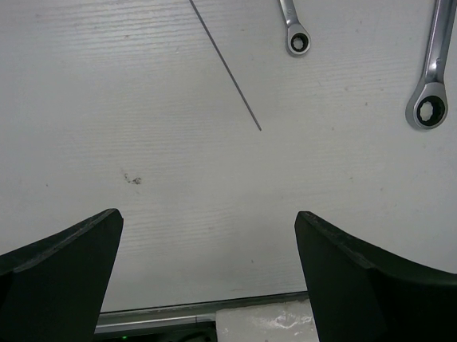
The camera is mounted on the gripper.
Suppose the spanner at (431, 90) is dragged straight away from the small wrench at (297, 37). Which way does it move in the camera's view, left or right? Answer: Right
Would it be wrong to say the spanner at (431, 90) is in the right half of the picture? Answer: No
